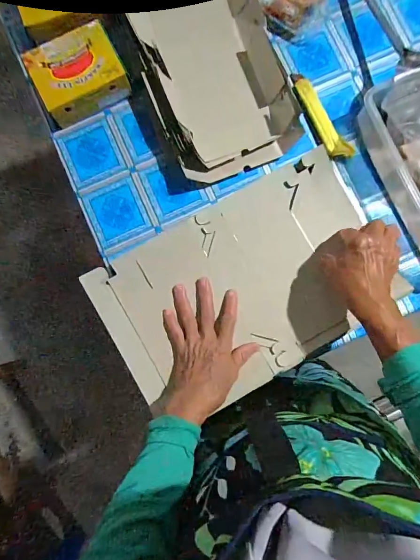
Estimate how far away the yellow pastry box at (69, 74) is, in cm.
50.6
